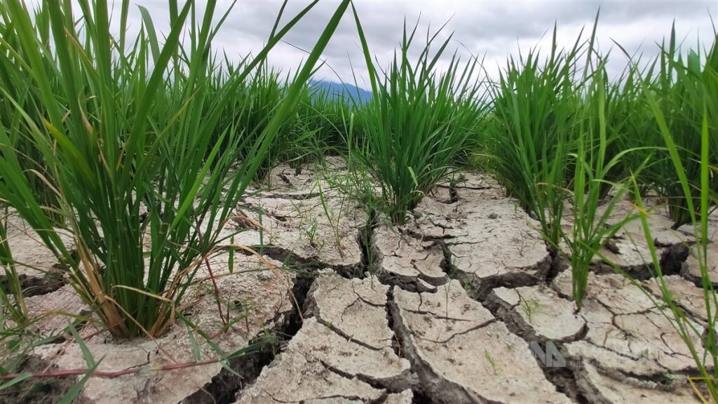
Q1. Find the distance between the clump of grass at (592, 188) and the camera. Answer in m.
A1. 0.596 m.

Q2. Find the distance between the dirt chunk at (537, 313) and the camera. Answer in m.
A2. 0.634 m.

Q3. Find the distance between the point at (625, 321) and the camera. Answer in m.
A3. 0.617 m.

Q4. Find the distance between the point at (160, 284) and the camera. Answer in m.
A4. 0.519 m.

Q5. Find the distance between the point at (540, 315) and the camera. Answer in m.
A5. 0.630 m.

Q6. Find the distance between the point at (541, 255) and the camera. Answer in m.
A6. 0.745 m.

